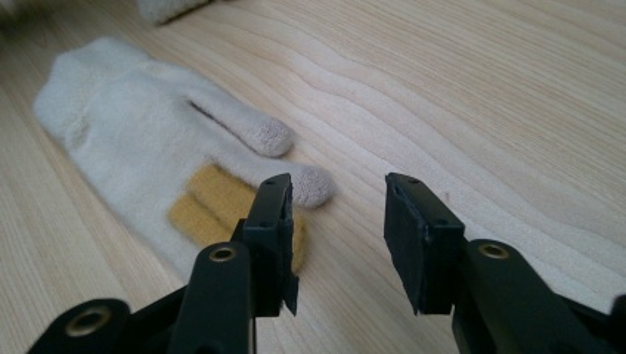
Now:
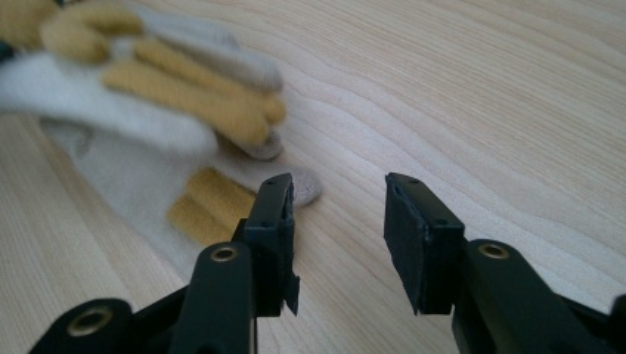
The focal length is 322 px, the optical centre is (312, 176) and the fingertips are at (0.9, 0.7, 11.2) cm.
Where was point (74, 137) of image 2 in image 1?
[70, 128]
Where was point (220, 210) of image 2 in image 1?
[226, 210]
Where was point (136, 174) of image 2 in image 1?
[136, 170]
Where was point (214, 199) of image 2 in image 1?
[219, 199]
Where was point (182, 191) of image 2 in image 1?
[185, 189]
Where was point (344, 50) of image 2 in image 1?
[359, 41]
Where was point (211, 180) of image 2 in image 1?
[216, 178]
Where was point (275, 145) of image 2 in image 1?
[284, 141]
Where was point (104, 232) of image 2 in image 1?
[101, 230]
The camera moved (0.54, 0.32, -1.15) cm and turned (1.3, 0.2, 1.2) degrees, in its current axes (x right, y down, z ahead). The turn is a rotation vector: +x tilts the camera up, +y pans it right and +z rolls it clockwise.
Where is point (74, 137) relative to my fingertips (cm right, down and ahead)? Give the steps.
In image 1: (70, 128)
Lens distortion: small
With the camera's turn undone = (70, 128) rotated by (-1.3, -0.2, -1.2) degrees = (68, 140)
Parallax in x = 68 - 74 = -6 px, too small to triangulate
Depth ≈ 19.2 cm
Right of the camera = (x - centre x) × depth / focal length = (74 - 312) × 19.2 / 322 = -14.2 cm
Down from the camera = (y - centre y) × depth / focal length = (137 - 176) × 19.2 / 322 = -2.3 cm
From the fingertips = (right, down, depth) - fingertips = (-14.2, -2.3, 19.2) - (0.9, 0.7, 11.2) = (-15.1, -3.0, 8.0) cm
Between the fingers? no
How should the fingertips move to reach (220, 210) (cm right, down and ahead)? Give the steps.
In image 1: (226, 210)
Lens distortion: small
With the camera's turn undone = (226, 210) rotated by (-1.3, -0.2, -1.2) degrees = (225, 219)
Parallax in y = 219 - 210 = 9 px, too small to triangulate
Depth ≈ 16.4 cm
Right of the camera = (x - centre x) × depth / focal length = (220 - 312) × 16.4 / 322 = -4.7 cm
Down from the camera = (y - centre y) × depth / focal length = (210 - 176) × 16.4 / 322 = 1.7 cm
From the fingertips = (right, down, depth) - fingertips = (-4.7, 1.7, 16.4) - (0.9, 0.7, 11.2) = (-5.6, 1.0, 5.2) cm
Between the fingers? no
